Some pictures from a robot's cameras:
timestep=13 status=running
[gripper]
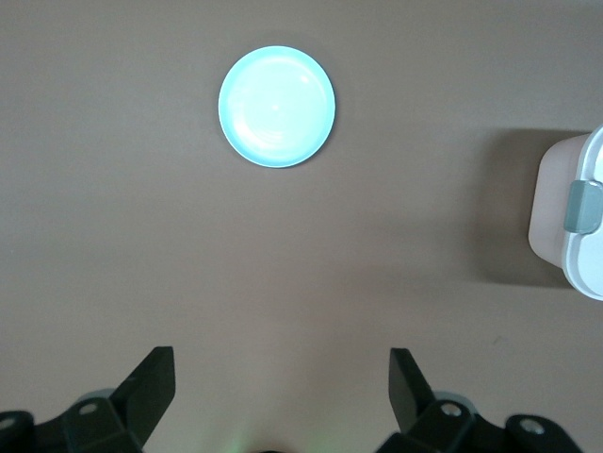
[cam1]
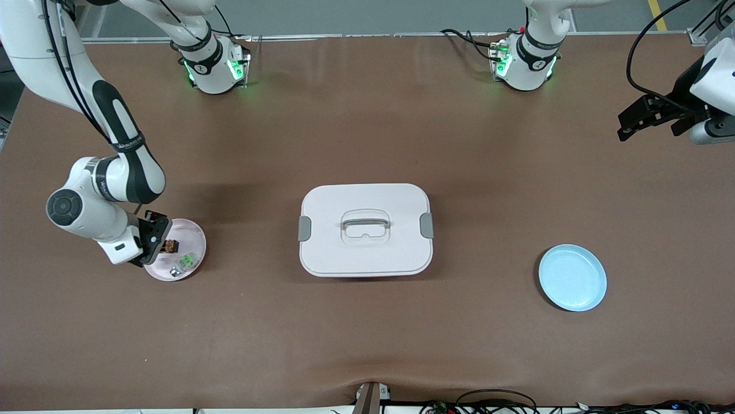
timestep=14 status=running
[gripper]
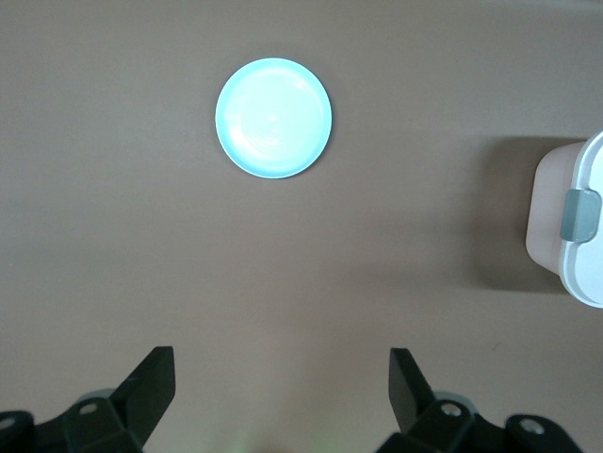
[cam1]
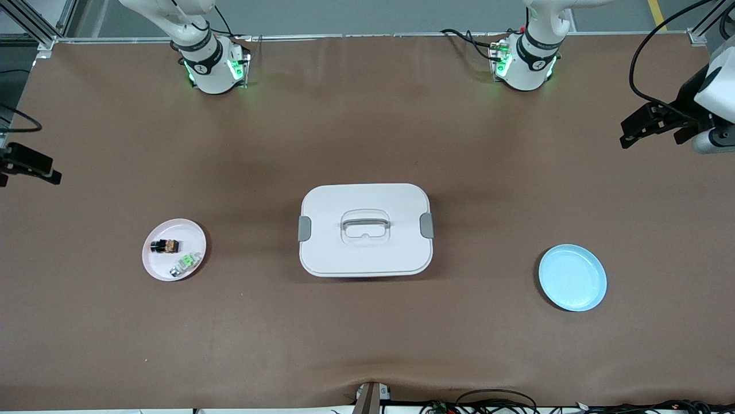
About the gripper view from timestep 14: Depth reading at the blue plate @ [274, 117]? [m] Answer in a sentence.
The blue plate @ [274, 117] sits 0.584 m from the camera.
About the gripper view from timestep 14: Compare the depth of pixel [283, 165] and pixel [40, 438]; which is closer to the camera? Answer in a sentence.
When pixel [283, 165] and pixel [40, 438] are compared by distance to the camera, the closer is pixel [40, 438].
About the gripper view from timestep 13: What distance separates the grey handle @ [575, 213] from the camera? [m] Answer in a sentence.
The depth of the grey handle @ [575, 213] is 0.450 m.
